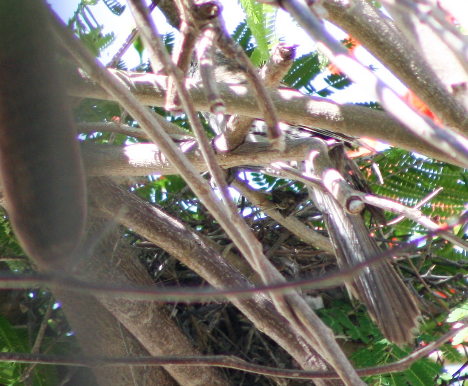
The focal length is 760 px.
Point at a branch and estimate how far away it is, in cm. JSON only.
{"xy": [201, 264], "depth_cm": 107.8}
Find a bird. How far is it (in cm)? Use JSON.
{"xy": [343, 226], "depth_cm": 109.4}
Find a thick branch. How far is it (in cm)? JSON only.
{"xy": [284, 106], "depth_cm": 89.4}
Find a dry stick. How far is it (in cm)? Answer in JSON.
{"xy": [162, 166], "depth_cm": 98.4}
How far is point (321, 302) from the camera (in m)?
1.308
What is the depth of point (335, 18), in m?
0.826
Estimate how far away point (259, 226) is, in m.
1.359
